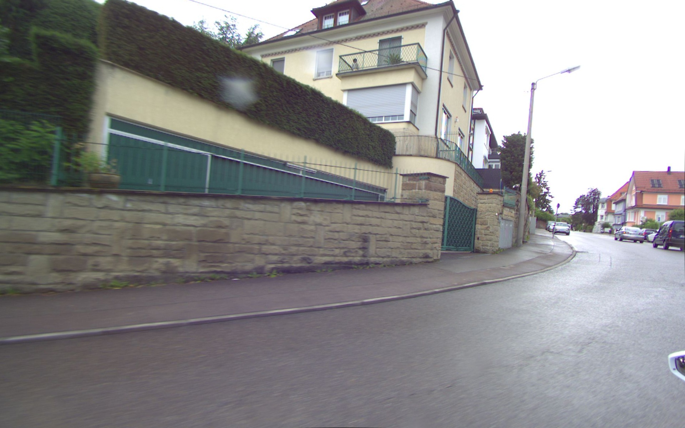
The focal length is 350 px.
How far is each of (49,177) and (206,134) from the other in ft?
12.8

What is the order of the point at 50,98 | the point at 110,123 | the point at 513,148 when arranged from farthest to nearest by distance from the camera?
the point at 513,148
the point at 110,123
the point at 50,98

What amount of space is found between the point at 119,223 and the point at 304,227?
384cm

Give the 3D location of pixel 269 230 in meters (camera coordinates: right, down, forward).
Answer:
(-1.78, 0.32, 8.24)

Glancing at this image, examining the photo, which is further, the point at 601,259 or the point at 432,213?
the point at 601,259

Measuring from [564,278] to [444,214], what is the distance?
16.6 ft

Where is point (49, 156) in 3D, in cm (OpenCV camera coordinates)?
(-586, -115, 695)

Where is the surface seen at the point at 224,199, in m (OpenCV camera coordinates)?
(-2.67, -0.37, 7.74)

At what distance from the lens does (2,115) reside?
257 inches

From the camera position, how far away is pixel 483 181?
3328 cm

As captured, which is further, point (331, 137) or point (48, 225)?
point (331, 137)

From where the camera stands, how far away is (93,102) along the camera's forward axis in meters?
7.52

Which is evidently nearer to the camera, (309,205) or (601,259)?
(309,205)

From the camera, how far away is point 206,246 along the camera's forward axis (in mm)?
7570

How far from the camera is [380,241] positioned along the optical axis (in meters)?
10.1

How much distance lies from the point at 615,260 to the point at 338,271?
12.2m

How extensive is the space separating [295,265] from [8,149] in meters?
5.89

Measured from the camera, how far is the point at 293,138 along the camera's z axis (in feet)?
40.2

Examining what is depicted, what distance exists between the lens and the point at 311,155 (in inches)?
516

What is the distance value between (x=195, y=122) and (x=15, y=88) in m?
3.51

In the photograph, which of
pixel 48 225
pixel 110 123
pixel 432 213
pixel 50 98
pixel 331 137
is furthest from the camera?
pixel 331 137

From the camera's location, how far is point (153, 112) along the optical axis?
844cm

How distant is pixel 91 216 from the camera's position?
6597 millimetres
